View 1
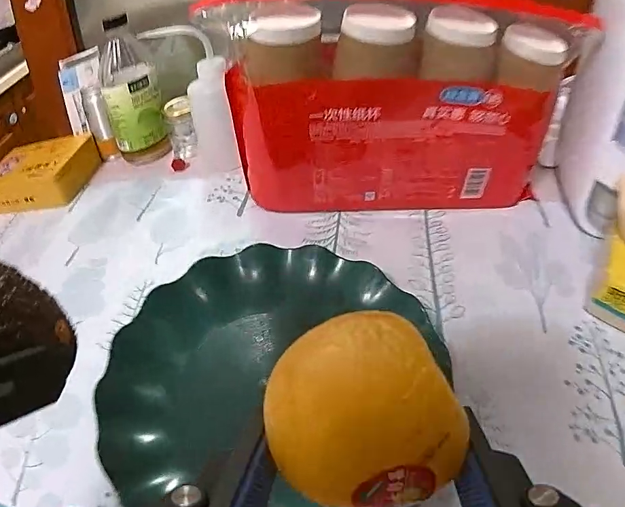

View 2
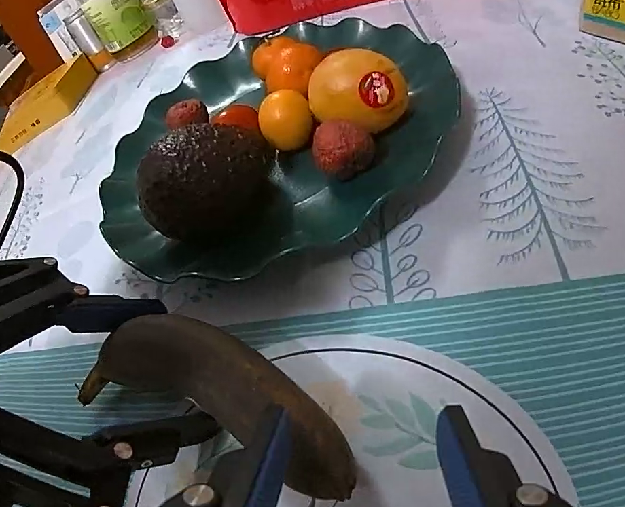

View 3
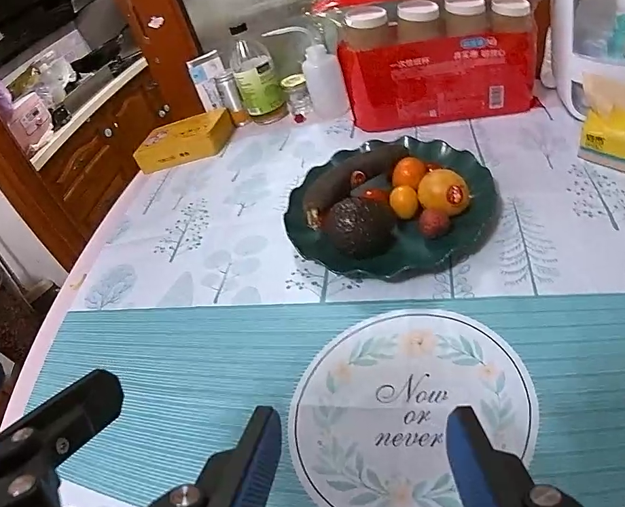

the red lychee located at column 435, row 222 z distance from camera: 404 mm.
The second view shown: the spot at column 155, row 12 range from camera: 454 mm.
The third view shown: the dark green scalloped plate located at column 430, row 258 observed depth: 394 mm.
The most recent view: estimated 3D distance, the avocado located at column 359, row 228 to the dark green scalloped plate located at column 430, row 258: 76 mm.
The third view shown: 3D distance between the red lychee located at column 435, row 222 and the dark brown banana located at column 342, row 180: 117 mm.
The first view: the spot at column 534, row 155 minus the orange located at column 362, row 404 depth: 265 mm.
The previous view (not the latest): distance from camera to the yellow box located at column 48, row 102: 450 mm.
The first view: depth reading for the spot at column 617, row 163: 288 mm.
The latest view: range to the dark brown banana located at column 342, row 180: 460 mm.
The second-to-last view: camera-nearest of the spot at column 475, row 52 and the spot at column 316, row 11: The spot at column 475, row 52.
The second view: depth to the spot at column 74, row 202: 324 mm.
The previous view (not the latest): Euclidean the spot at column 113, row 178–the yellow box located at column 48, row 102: 318 mm.
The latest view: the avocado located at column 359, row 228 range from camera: 397 mm.
